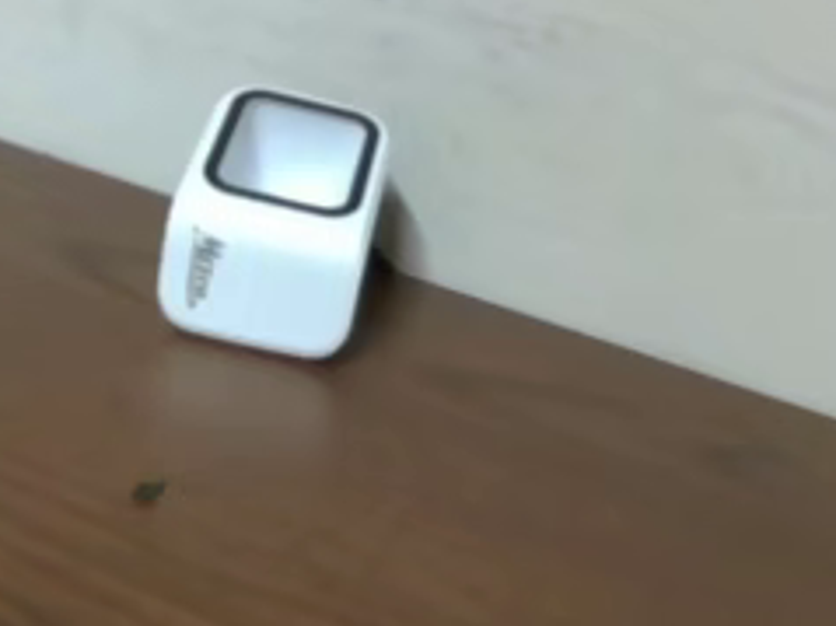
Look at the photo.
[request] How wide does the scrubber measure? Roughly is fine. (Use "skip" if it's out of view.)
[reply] skip
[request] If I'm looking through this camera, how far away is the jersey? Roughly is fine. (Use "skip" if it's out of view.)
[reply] skip
